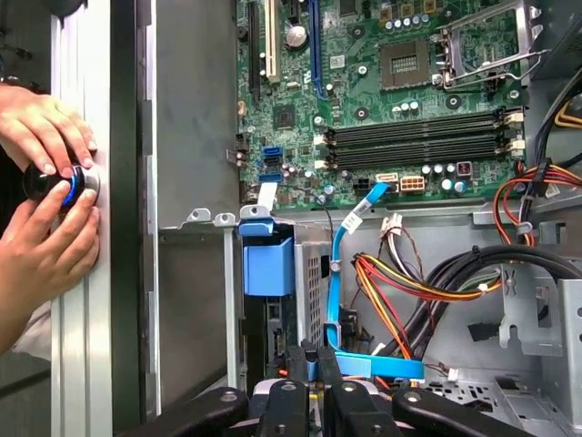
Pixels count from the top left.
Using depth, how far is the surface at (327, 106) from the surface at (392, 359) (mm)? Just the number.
238

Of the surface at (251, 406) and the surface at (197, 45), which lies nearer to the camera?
surface at (251, 406)

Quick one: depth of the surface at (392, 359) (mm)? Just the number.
158

